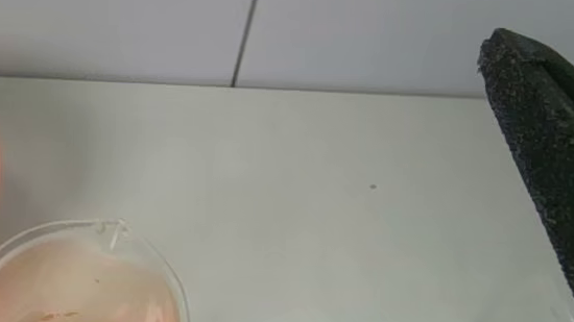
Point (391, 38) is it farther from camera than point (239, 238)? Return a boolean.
True
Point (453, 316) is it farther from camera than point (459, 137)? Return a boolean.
False
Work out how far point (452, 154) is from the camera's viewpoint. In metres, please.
0.477 m
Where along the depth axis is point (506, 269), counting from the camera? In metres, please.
0.430 m
